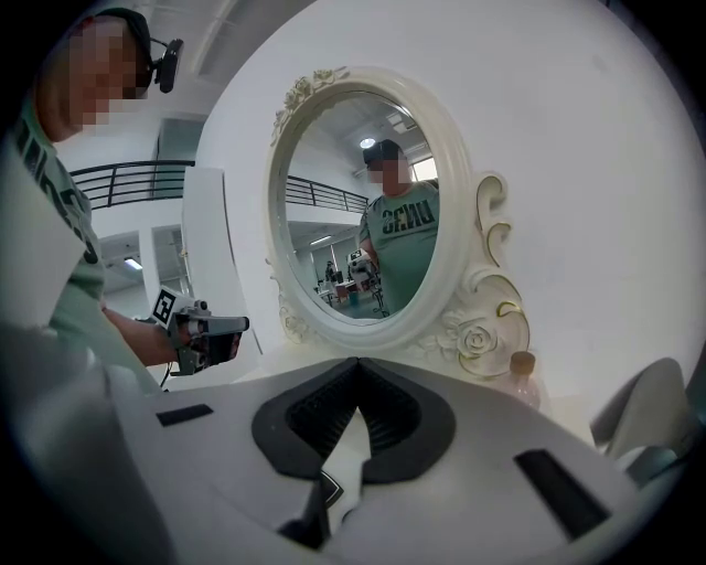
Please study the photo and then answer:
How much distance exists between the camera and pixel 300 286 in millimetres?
492

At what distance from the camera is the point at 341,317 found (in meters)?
0.434

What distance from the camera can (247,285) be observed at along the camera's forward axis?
83.8 cm

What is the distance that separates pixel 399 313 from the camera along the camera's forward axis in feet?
0.980

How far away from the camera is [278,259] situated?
0.485m

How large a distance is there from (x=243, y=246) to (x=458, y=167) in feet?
3.056

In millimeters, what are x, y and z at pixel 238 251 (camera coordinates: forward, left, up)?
(829, 663, 159)

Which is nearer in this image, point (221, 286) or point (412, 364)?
point (412, 364)

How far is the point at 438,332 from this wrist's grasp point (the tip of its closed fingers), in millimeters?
219

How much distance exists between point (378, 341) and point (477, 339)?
18.1cm

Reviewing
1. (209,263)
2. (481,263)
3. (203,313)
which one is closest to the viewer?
(481,263)

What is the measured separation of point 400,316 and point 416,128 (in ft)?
1.057

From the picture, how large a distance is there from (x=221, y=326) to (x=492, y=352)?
0.429 m

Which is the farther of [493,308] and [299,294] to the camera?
[299,294]

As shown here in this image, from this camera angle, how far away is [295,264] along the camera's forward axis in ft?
1.657

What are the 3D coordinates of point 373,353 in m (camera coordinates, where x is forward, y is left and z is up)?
(0.351, -0.039, -0.166)

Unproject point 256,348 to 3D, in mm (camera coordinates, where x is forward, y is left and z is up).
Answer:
(954, 650, -453)

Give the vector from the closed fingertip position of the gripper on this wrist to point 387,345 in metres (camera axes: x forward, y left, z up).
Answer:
(0.209, -0.070, -0.080)

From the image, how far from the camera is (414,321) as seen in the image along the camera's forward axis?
272 millimetres

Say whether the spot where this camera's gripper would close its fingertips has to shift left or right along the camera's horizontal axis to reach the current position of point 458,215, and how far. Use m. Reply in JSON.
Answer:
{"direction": "right", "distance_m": 0.147}

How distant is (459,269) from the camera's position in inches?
8.55

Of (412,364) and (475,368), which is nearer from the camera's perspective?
(475,368)

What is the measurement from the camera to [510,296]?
0.611 feet

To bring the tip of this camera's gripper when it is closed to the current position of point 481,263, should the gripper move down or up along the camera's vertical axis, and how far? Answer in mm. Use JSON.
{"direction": "up", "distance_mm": 75}

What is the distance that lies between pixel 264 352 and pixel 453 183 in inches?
47.65

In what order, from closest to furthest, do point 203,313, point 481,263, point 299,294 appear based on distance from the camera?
point 481,263 < point 203,313 < point 299,294

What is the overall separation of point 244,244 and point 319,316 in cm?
62.6
